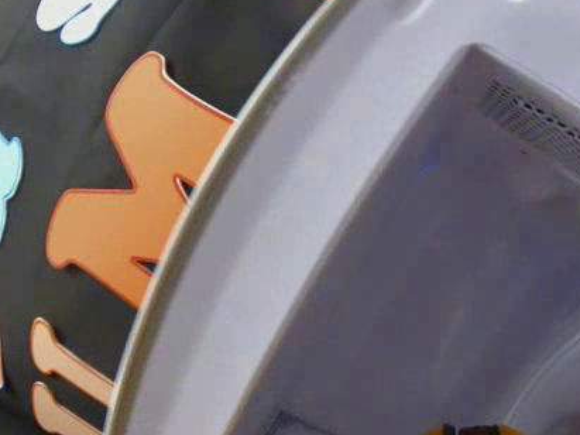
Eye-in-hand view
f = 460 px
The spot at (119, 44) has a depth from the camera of 22.9 in.
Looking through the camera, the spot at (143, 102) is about 22.2 in away.
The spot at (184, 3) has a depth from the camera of 21.7 in.
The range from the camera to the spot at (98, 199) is 23.1 in.
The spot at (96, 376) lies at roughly 23.6 in from the camera.
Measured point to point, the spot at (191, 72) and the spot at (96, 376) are 19.2 in apart.
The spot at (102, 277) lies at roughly 23.2 in from the camera.
